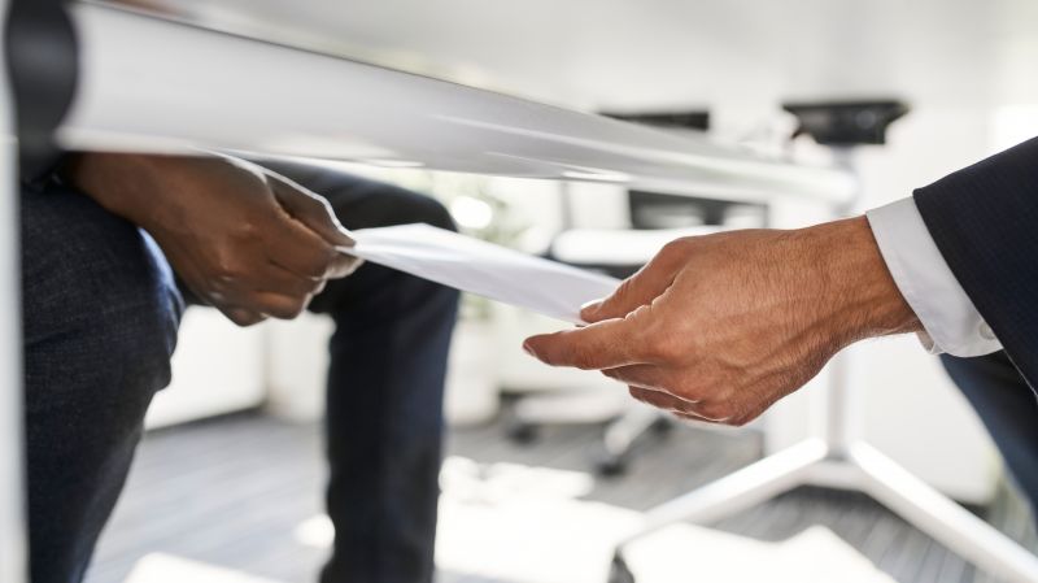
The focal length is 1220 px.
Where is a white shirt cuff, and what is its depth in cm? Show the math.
Pixel: (929, 283)
Opposite edges: (881, 207), (973, 355)
Size in pixels = √((973 − 881)² + (355 − 207)²) = 174 px
Real size ≈ 8.5 cm
Depth = focal length × real size ÷ size in pixels = 1220 × 8.5 ÷ 174 = 59.6 cm
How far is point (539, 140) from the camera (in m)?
0.54
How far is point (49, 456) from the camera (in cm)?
60.1
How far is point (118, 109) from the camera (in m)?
0.40
